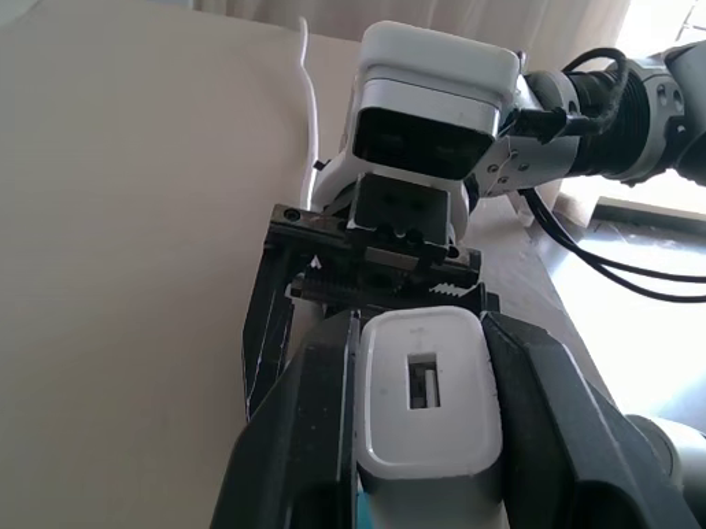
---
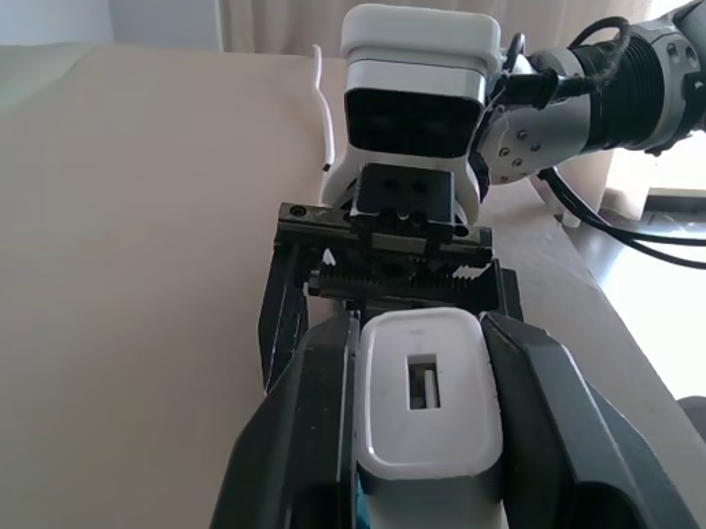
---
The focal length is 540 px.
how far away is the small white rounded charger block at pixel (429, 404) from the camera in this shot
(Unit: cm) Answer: about 7.9 cm
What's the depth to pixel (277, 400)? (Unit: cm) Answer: about 7.6 cm
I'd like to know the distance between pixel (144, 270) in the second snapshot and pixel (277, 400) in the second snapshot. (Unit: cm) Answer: about 20.4 cm
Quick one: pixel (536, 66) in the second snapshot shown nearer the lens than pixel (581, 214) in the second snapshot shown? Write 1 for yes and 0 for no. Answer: 1
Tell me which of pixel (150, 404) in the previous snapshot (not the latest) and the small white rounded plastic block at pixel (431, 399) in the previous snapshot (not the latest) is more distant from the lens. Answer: pixel (150, 404) in the previous snapshot (not the latest)
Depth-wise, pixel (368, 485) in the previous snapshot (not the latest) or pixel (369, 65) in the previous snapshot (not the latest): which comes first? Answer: pixel (368, 485) in the previous snapshot (not the latest)
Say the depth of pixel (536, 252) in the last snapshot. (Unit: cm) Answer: about 29.2 cm
